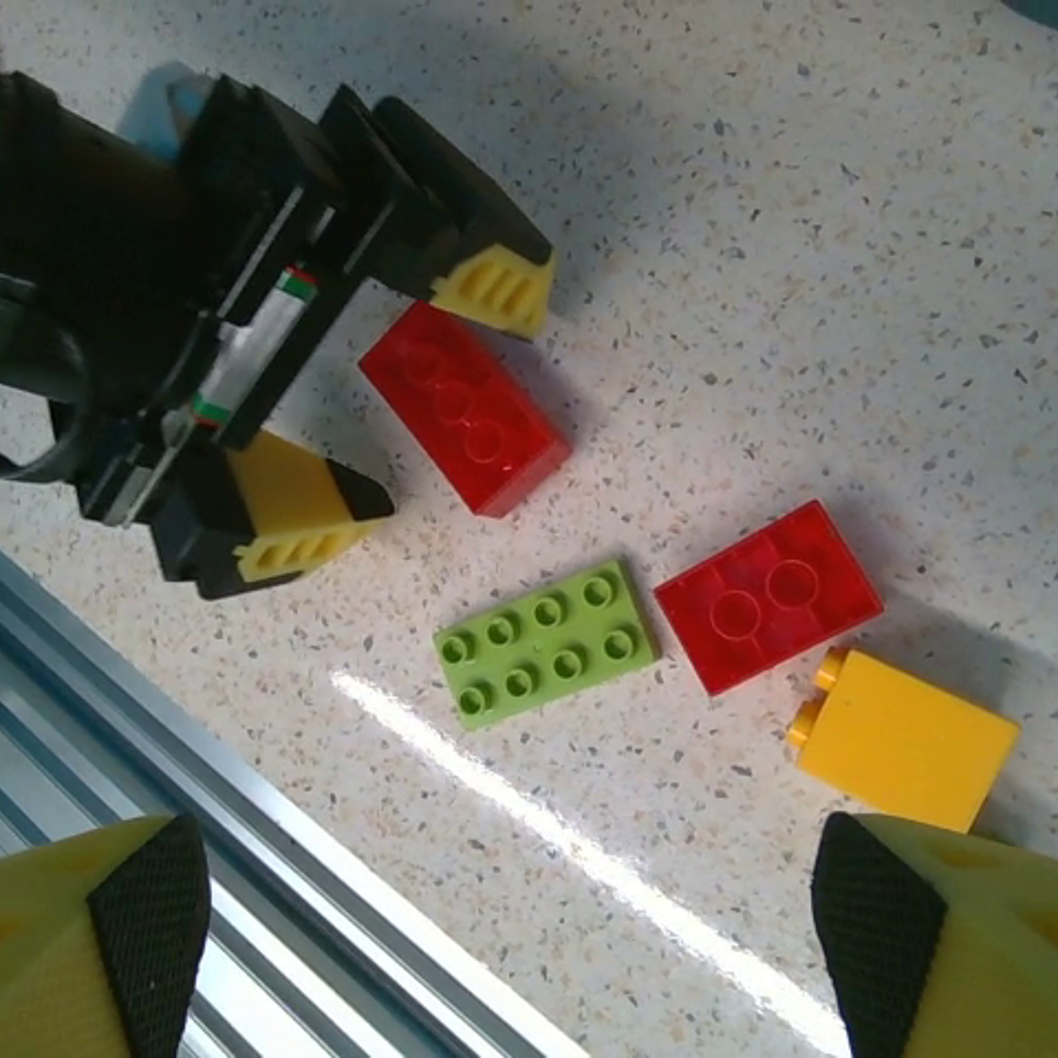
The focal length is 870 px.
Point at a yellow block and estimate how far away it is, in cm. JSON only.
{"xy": [893, 739], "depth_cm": 19.6}
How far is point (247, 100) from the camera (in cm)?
18.2
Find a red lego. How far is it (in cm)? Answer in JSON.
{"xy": [785, 589], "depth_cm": 21.6}
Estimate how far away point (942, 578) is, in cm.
22.2
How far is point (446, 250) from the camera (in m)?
0.187
